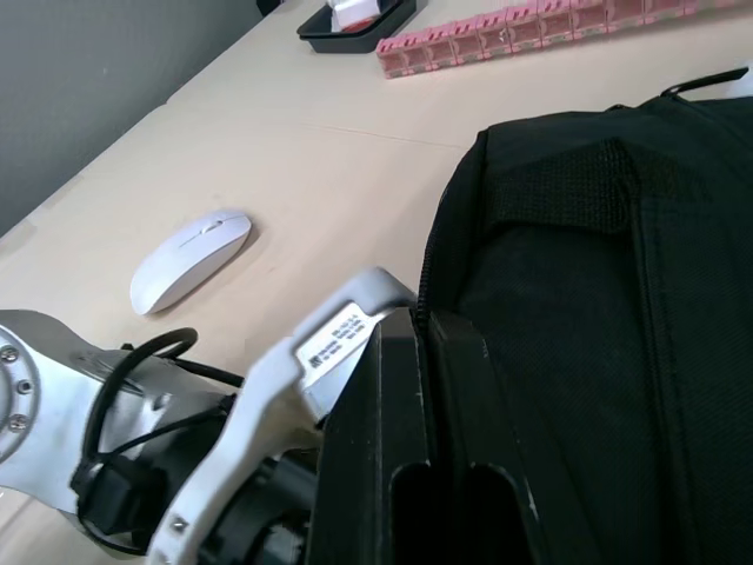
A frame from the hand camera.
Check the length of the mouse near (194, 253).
0.111 m
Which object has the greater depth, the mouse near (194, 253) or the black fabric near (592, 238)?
the mouse
